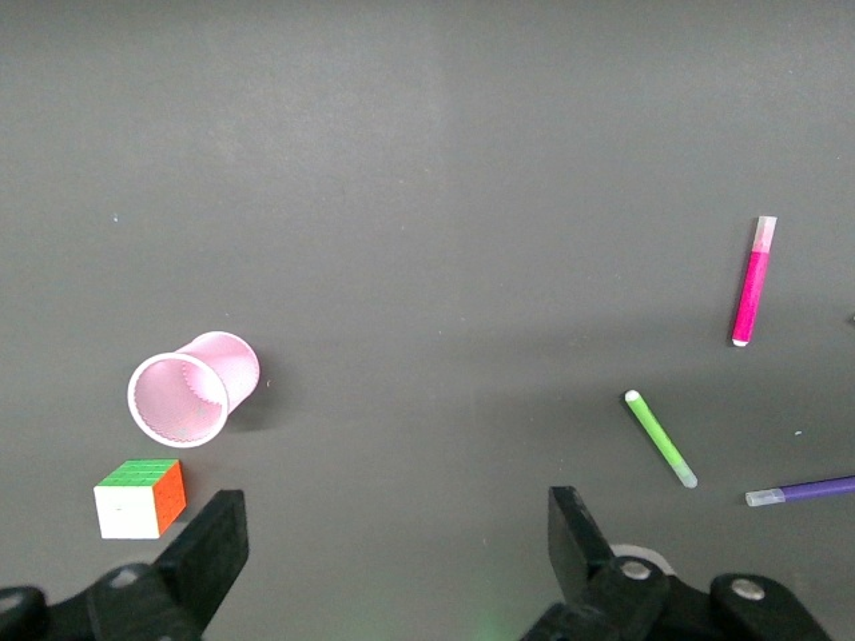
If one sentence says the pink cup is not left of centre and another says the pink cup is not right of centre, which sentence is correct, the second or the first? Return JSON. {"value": "the second"}
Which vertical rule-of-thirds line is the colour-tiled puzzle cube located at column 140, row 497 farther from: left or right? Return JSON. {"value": "right"}
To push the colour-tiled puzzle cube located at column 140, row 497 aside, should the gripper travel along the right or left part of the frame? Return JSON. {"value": "left"}
